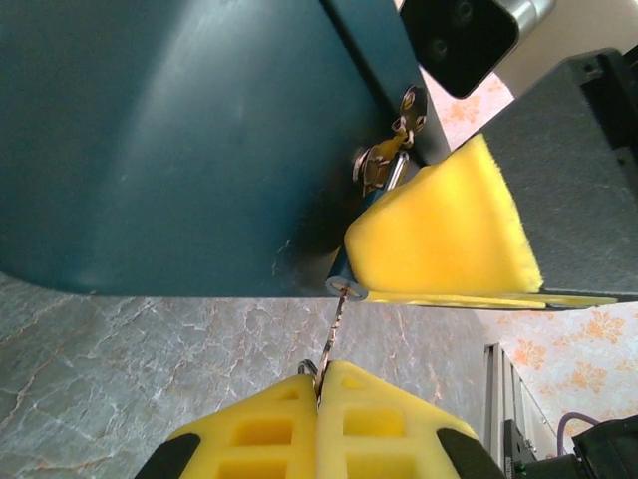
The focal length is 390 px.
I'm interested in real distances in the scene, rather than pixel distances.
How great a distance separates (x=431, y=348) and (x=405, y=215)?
1.230ft

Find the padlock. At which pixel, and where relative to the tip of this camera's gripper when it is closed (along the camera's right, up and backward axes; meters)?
(344, 284), offset (0.006, 0.024, -0.001)

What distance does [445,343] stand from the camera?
46.8 centimetres

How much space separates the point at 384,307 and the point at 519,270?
1.004ft

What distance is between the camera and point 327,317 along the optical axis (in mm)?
288

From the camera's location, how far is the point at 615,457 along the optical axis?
0.352 m

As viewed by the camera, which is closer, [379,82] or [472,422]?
[379,82]

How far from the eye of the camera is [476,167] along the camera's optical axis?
0.271 ft

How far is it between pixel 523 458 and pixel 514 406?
0.415 ft

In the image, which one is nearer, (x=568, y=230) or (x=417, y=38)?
(x=568, y=230)

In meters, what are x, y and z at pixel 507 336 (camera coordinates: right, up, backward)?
(0.344, -0.171, -0.692)

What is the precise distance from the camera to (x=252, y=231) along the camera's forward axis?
79 mm

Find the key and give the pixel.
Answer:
(334, 324)

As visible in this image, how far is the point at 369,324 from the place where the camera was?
1.102 ft

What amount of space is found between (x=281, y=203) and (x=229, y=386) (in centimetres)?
13.4

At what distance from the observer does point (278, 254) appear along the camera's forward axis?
9.0 cm

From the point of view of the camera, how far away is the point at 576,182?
0.280 feet

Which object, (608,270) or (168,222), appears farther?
(608,270)

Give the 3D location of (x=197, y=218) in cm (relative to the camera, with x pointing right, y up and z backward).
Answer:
(-1.9, 0.4, -6.6)

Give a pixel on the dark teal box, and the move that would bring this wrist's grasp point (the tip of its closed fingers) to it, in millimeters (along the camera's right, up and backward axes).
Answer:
(150, 130), offset (-23, 49, 42)
